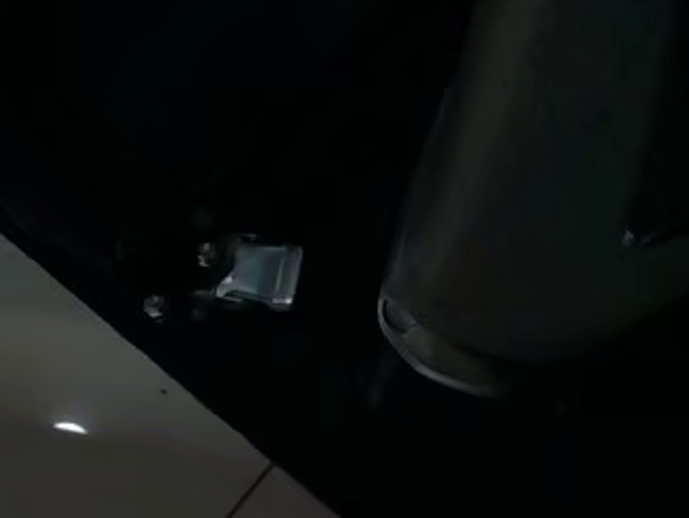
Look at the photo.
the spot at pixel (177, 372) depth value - 555 mm
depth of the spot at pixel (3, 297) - 566 mm
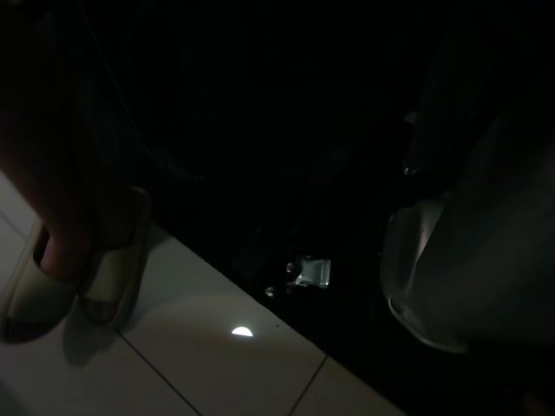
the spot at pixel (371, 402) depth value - 468 mm
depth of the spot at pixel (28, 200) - 466 mm
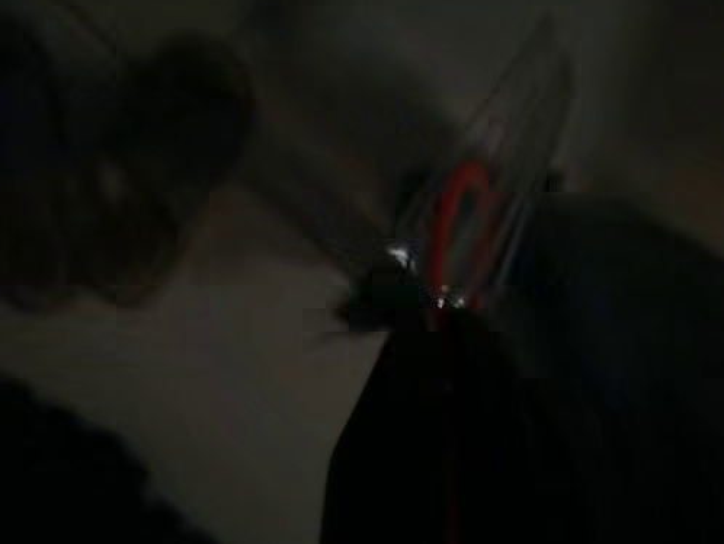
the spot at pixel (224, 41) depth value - 533 mm
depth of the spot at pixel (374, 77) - 553 mm
